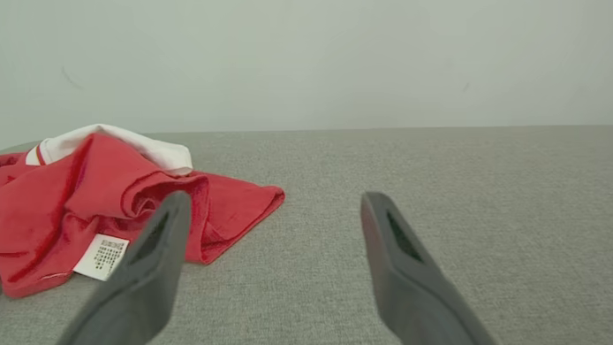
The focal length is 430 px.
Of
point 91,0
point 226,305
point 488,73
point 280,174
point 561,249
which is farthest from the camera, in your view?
point 488,73

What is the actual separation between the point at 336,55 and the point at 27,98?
0.443 m

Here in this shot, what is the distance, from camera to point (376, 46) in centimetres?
60.6

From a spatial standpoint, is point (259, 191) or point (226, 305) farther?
point (259, 191)

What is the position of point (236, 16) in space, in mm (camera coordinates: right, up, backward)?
(-95, 208, -564)

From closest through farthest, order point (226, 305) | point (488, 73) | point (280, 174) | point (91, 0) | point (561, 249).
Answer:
1. point (226, 305)
2. point (561, 249)
3. point (280, 174)
4. point (91, 0)
5. point (488, 73)

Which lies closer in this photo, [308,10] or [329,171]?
[329,171]

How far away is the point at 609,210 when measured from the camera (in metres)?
0.329

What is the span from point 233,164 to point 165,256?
293 mm

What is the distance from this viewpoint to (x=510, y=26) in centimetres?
61.7

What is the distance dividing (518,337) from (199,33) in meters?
0.503

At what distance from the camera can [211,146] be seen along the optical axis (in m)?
0.412

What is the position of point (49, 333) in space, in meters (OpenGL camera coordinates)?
(-0.135, -0.085, -0.214)

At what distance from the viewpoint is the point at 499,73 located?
646mm

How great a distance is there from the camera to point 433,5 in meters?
0.591

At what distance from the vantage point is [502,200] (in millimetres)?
333

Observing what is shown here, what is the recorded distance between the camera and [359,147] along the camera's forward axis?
0.417m

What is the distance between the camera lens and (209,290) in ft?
0.795

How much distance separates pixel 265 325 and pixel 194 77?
1.465ft

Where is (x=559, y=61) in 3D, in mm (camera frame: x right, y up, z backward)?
(367, 162, -649)

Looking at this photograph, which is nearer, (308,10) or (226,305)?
(226,305)

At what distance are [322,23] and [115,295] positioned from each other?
558 millimetres

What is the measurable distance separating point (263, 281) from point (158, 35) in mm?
435
